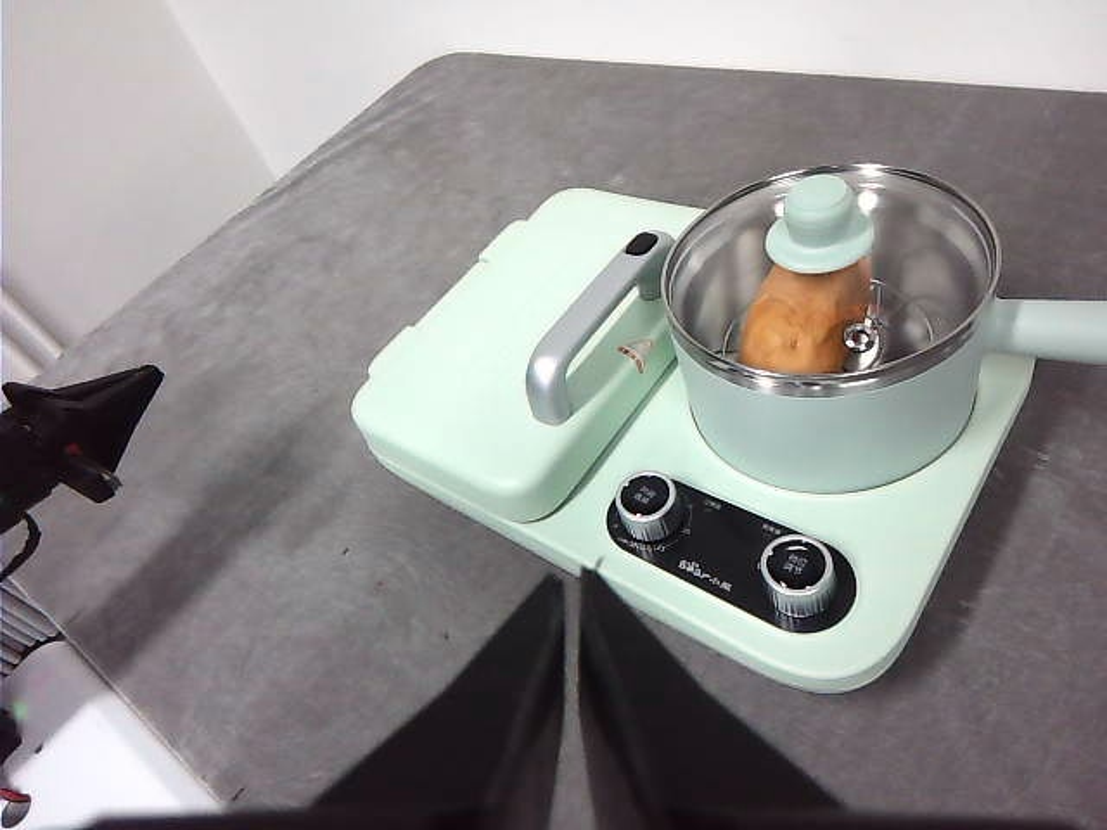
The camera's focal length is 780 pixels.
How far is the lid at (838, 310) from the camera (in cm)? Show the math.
Actual span ≈ 10.6 cm
Opposite edges: (809, 170), (856, 390)
Span in the image = √((856 − 809)² + (390 − 170)²) = 225 px
Distance from the camera = focal length × actual span / span in the image = 780 × 10.6 / 225 = 36.7 cm
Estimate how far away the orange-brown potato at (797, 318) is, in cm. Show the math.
Actual span ≈ 5.6 cm
Opposite edges: (746, 318), (863, 318)
Span in the image = 863 − 746 = 117 px
Distance from the camera = focal length × actual span / span in the image = 780 × 5.6 / 117 = 37.3 cm
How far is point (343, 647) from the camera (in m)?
0.489
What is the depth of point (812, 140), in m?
0.696
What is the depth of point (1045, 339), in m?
0.364
